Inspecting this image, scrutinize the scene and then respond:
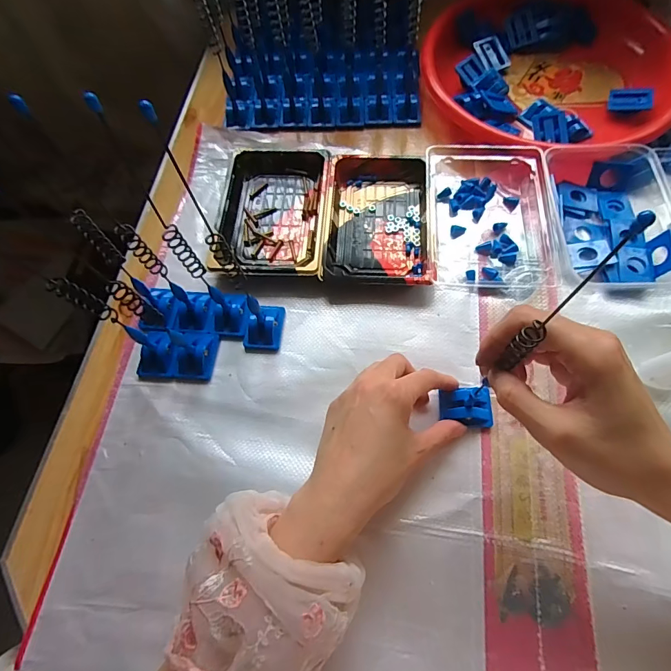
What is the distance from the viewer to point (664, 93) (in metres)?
0.443

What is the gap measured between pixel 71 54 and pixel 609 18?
2.722 feet

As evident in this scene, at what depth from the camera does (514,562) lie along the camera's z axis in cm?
29.6

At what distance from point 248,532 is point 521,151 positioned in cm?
43.7

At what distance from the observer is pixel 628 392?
0.206 m

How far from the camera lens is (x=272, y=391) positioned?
0.369 metres

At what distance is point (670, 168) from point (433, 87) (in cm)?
27.3

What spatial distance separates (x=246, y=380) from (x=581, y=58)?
586 millimetres

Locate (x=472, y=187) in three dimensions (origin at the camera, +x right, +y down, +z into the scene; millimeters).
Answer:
(150, -161, 436)

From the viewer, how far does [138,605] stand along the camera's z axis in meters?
0.308

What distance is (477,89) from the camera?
0.485 meters

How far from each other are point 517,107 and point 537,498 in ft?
1.452

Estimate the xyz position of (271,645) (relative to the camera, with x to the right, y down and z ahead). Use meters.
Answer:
(-0.034, 0.168, 0.221)

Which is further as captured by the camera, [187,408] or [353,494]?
[187,408]

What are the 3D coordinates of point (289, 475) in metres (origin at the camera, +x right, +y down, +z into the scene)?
(-0.037, 0.115, 0.334)

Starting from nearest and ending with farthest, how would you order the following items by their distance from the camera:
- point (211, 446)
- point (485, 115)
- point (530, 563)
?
point (530, 563)
point (211, 446)
point (485, 115)

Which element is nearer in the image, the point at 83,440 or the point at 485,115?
the point at 83,440

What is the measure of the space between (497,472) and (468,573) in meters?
0.078

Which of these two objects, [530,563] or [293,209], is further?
[293,209]

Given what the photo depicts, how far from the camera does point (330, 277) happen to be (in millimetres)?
410

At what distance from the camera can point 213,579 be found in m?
0.245

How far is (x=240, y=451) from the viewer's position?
344 millimetres

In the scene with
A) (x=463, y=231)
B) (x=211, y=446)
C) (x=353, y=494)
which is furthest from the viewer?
(x=463, y=231)
